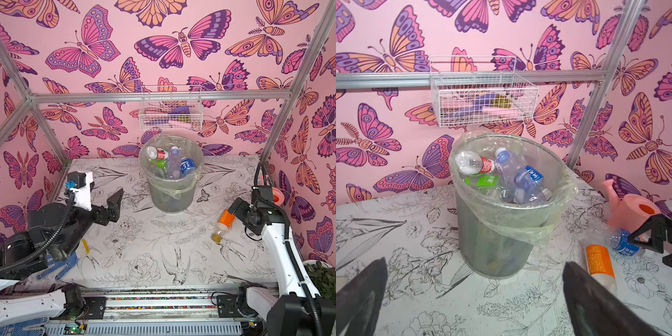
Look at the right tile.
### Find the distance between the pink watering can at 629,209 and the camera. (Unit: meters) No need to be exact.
0.64m or so.

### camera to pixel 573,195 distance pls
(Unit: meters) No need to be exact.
Its depth is about 0.38m.

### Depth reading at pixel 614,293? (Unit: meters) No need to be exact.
It's about 0.52m away.

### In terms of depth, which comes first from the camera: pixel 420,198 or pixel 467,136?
I'd say pixel 467,136.

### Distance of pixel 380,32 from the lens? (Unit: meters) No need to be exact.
Roughly 0.42m.

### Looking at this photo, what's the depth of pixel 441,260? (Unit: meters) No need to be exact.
The depth is 0.52m.

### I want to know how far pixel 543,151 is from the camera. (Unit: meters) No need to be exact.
I'd estimate 0.51m.

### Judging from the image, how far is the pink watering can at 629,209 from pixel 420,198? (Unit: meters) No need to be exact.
Straight line: 0.69m.

